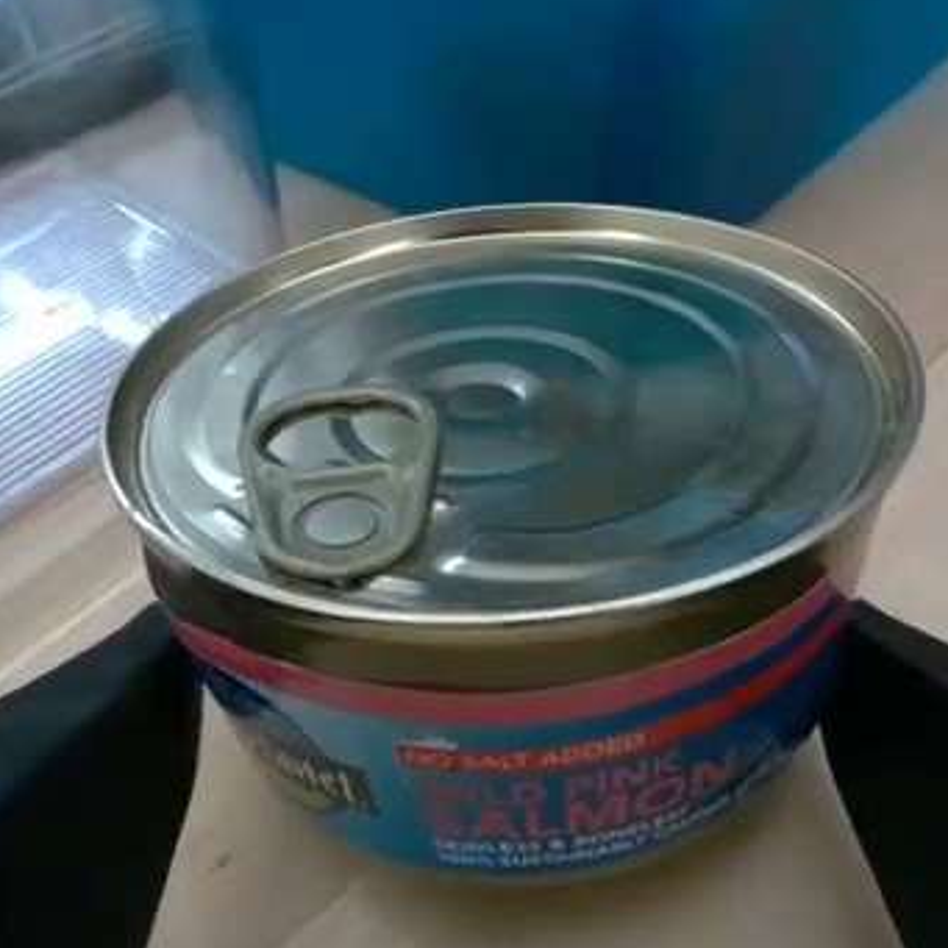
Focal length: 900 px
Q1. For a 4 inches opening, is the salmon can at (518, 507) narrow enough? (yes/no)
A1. yes

